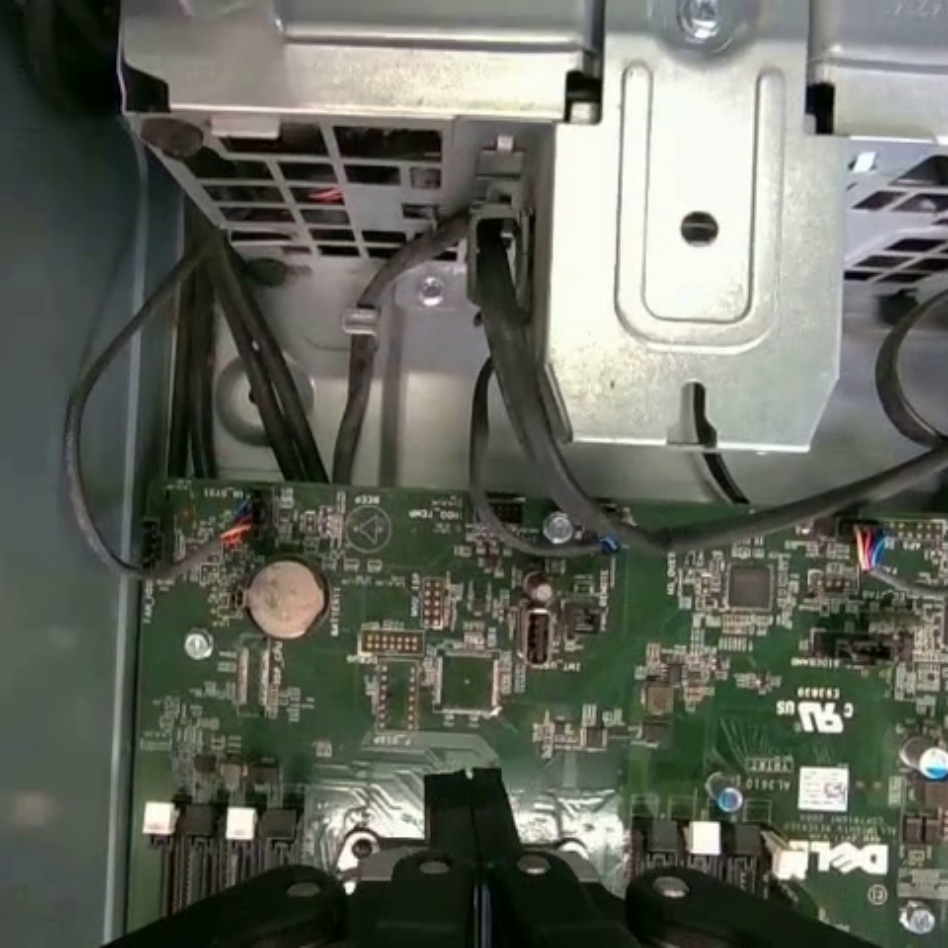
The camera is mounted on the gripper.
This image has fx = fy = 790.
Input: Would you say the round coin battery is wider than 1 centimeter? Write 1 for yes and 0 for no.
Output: 1
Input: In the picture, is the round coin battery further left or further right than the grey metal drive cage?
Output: left
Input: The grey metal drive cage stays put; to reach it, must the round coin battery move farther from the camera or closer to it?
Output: closer
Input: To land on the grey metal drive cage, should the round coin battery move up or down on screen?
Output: up
